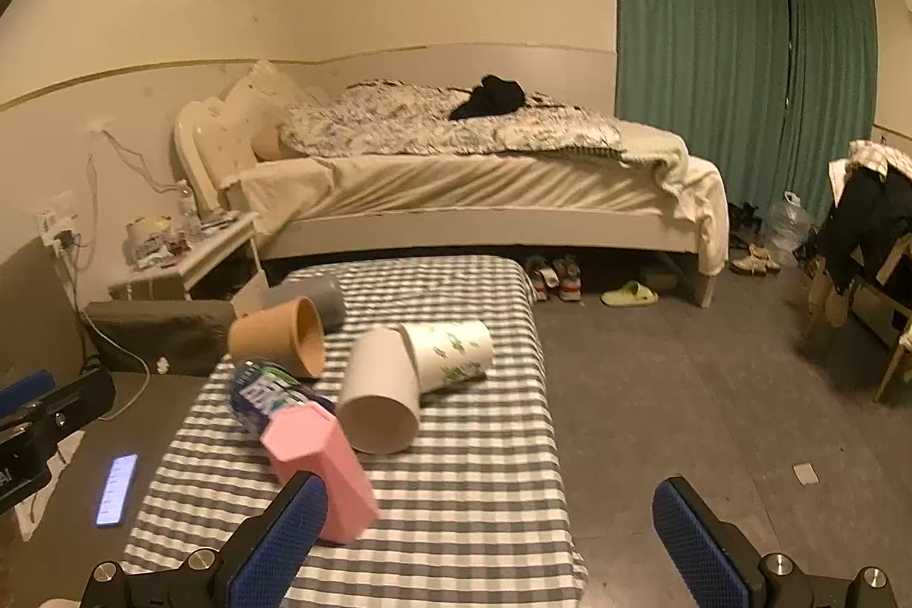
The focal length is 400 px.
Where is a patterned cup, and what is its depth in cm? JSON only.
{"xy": [450, 354], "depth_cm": 36.9}
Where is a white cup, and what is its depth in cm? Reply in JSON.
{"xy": [382, 390], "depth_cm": 30.4}
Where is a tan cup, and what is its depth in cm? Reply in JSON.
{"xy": [281, 338], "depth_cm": 36.0}
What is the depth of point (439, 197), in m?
1.300
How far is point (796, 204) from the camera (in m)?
1.803
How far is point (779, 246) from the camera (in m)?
1.956
